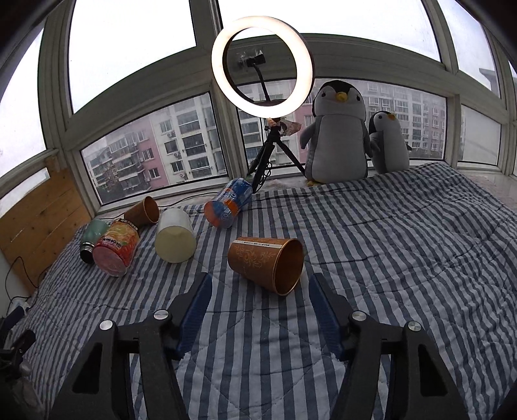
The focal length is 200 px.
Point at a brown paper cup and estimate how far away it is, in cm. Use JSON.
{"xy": [265, 263], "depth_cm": 21.9}
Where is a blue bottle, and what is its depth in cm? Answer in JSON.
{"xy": [229, 203], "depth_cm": 37.6}
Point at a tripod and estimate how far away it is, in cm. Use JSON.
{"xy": [262, 68], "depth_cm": 38.4}
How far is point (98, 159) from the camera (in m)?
0.59
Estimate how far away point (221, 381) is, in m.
0.15
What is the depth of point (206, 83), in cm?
43.4
